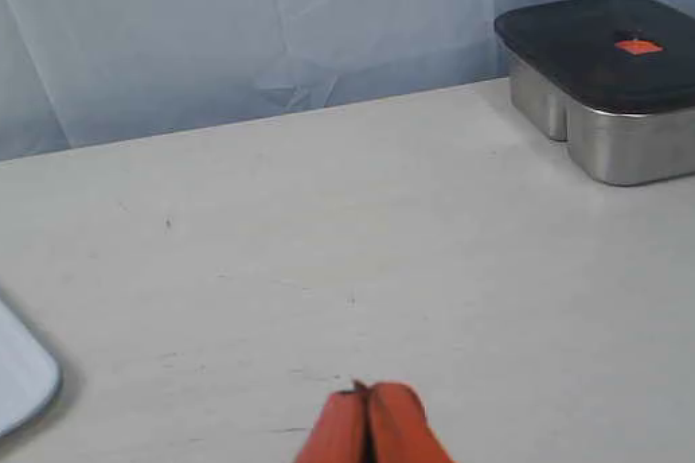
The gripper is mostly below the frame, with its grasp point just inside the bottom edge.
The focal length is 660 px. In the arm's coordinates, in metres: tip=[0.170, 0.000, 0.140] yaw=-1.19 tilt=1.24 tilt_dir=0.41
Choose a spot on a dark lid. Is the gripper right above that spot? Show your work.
Dark lid: at (635, 84)
Where the gripper would land: below the picture
Gap right in the picture ~ 0.181 m
Gap up in the picture ~ 0.365 m
Picture right, in the arm's axes = (cos(yaw), sin(yaw)) = (cos(-1.19), sin(-1.19)) = (0.372, -0.928)
Picture up, in the arm's axes = (-sin(yaw), cos(yaw)) = (0.928, 0.372)
Move = gap right * picture right + gap up * picture up = 0.181 * (0.372, -0.928) + 0.365 * (0.928, 0.372) = (0.406, -0.032) m
New position = tip + move = (0.170, 0.000) + (0.406, -0.032) = (0.576, -0.032) m
Distance to move = sqrt(0.406**2 + (-0.032)**2) = 0.407 m
Lined up (within 0.02 m)? 0.407 >= 0.02, so no
